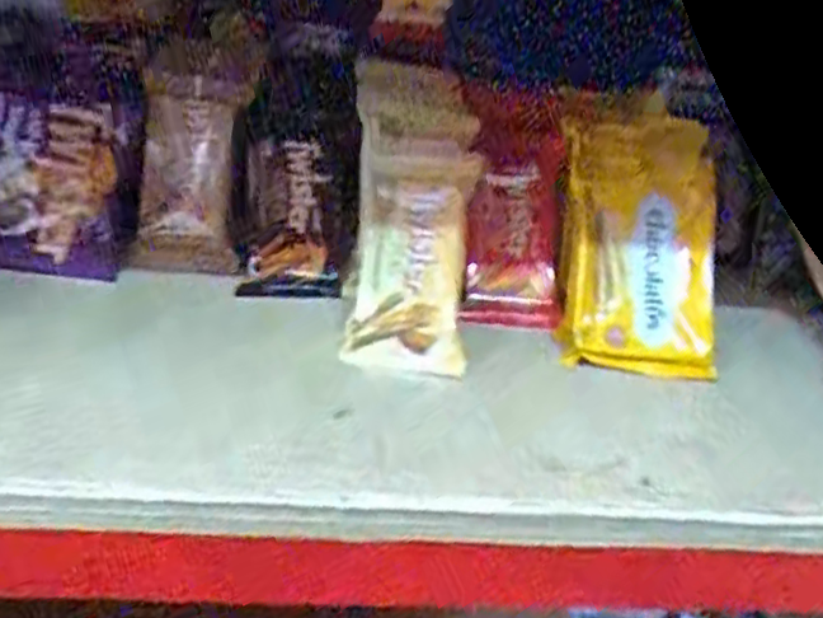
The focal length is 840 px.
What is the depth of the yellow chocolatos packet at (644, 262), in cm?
56.9
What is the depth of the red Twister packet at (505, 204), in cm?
59.0
